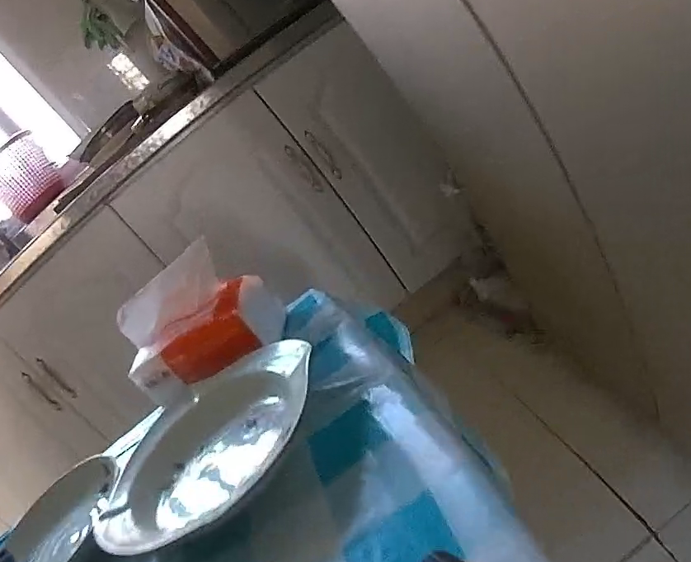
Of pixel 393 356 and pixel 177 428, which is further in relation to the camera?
pixel 177 428

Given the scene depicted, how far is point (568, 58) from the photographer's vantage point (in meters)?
0.499

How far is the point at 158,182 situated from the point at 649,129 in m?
0.969

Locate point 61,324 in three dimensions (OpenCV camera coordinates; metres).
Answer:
(-0.594, 0.078, 1.199)

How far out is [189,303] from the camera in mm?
507

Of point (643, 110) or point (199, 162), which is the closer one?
point (643, 110)

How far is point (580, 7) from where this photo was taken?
430mm

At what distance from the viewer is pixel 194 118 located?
1.195 meters

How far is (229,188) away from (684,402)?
0.929 metres

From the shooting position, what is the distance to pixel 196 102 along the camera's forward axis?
1187 millimetres

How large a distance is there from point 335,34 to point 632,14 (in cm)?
93.8

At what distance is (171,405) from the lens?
0.466m

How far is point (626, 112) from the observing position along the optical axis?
477mm

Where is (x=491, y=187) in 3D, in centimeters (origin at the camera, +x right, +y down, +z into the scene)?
(22.0, -14.4, 90.1)

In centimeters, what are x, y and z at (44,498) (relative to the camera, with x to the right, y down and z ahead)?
(-27.1, 19.1, 48.2)

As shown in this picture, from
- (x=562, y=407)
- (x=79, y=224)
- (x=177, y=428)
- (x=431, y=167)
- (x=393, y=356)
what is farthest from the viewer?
(x=431, y=167)

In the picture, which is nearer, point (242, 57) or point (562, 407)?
point (562, 407)

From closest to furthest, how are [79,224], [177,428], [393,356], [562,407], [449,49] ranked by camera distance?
[393,356], [177,428], [449,49], [562,407], [79,224]

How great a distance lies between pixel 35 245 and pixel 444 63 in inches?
34.45

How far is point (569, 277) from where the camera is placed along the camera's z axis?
84.5 centimetres

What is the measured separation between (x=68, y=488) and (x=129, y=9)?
4.570 ft

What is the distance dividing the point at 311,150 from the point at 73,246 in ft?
1.733

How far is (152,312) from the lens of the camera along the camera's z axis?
20.45 inches
